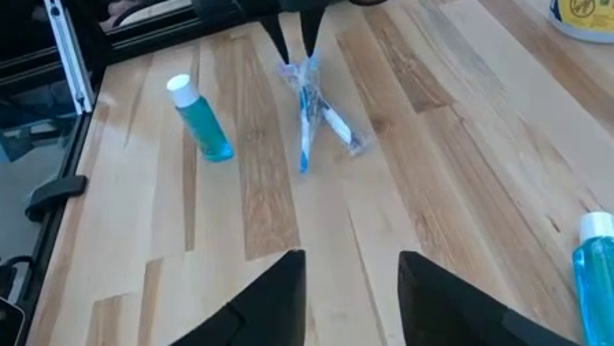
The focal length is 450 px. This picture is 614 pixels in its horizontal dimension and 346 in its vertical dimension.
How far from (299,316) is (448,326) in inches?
1.22

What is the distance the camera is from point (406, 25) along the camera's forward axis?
541mm

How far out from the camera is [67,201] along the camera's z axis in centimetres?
45.9

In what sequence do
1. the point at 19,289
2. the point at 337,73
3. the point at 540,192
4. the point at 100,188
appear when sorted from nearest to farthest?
the point at 540,192 < the point at 19,289 < the point at 100,188 < the point at 337,73

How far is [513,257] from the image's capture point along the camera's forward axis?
0.989 feet

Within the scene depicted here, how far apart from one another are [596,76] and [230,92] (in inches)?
14.72

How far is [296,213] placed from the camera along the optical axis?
375 mm

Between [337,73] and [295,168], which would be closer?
[295,168]

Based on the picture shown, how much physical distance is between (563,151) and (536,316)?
0.149m

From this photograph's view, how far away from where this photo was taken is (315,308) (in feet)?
1.018

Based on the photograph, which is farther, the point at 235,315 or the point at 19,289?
the point at 19,289

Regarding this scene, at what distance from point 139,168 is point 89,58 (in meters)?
0.250

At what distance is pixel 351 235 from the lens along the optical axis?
34.7 cm

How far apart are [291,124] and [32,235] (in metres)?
0.278

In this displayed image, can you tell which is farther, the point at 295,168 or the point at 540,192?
the point at 295,168

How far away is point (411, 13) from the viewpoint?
0.558 m

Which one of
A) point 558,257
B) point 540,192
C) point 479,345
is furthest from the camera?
point 540,192

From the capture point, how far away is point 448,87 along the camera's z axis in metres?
0.443

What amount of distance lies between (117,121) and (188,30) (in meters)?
0.182

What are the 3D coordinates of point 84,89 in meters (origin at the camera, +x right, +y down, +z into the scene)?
(-0.287, -0.106, 0.579)

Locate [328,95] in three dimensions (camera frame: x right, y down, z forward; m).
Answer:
(0.023, -0.082, 0.481)

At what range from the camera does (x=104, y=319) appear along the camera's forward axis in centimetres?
34.5

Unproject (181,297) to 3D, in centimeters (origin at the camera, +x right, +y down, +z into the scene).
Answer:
(-9.8, 9.7, 34.3)
